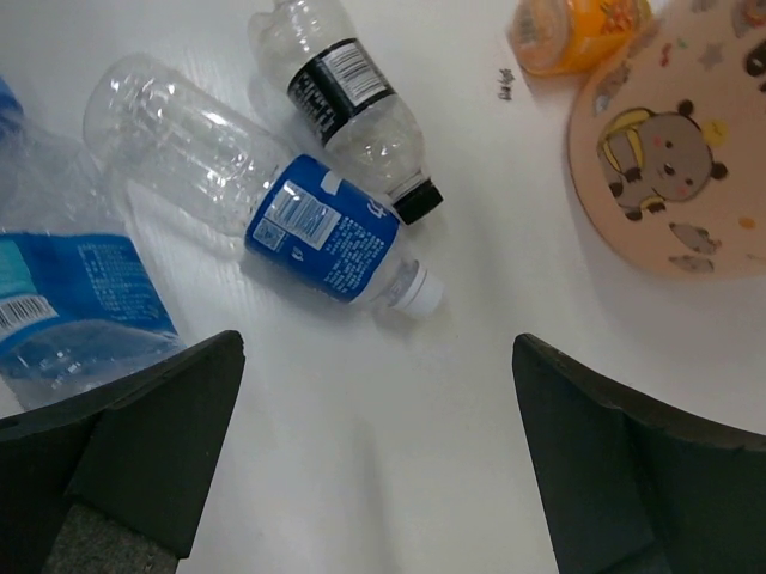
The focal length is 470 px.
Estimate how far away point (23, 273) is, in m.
0.198
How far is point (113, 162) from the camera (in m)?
0.269
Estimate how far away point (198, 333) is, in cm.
27.3
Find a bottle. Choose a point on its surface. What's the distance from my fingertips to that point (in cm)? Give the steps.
Where the fingertips would meet: pixel (375, 344), depth ~ 14.9 cm
Bottle: pixel (309, 53), depth ~ 26.8 cm
Forward = object depth - fingertip depth = 26.8 - 14.9 = 11.9 cm
Right of the fingertips ~ -4.3 cm
Down from the fingertips ~ -15.1 cm
Straight-line distance = sqrt(forward**2 + right**2 + down**2) = sqrt(11.9**2 + (-4.3)**2 + (-15.1)**2) = 19.7 cm
